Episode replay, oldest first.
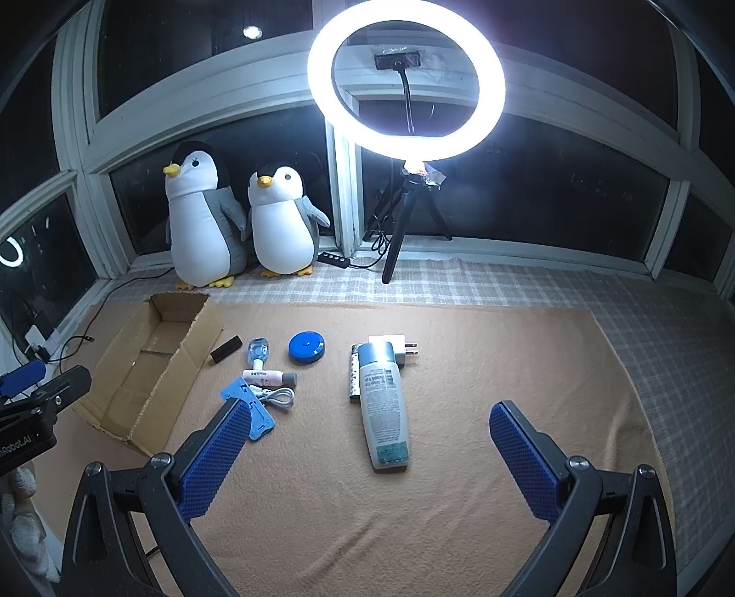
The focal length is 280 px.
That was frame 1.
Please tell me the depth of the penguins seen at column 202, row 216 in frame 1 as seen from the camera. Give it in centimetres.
The depth is 43.8 centimetres.

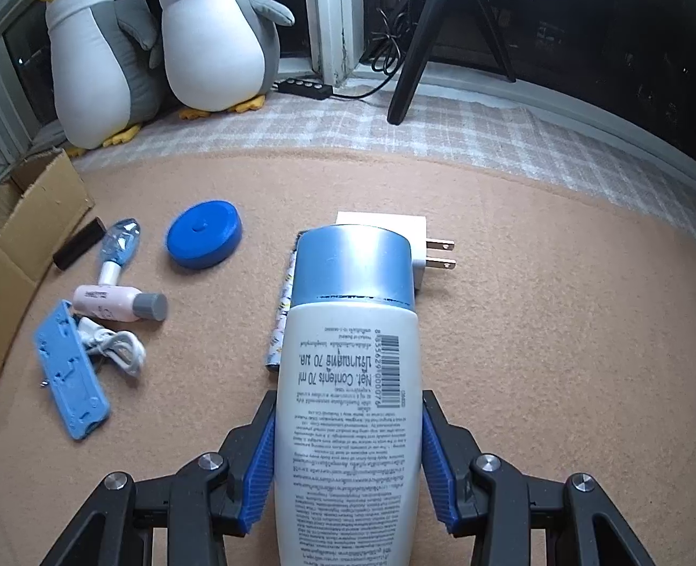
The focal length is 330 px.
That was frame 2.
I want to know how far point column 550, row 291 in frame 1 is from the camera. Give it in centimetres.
The camera is 47.6 centimetres from point column 550, row 291 in frame 1.

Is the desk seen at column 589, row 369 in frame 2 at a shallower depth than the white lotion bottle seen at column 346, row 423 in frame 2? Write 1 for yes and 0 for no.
0

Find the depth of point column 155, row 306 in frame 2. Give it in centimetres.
Estimated at 15.8 centimetres.

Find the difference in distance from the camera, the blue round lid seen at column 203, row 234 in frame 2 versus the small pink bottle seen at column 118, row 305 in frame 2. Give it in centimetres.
It's 3.0 centimetres deeper.

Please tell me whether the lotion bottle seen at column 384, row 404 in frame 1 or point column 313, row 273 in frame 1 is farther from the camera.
Point column 313, row 273 in frame 1 is the more distant one.

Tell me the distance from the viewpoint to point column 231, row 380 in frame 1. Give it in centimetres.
Point column 231, row 380 in frame 1 sits about 35.2 centimetres away.

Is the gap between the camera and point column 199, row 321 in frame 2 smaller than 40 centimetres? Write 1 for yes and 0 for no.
1

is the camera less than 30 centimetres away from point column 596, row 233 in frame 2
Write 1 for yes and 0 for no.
1

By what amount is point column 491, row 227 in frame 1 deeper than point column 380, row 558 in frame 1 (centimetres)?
About 36.8 centimetres further away.

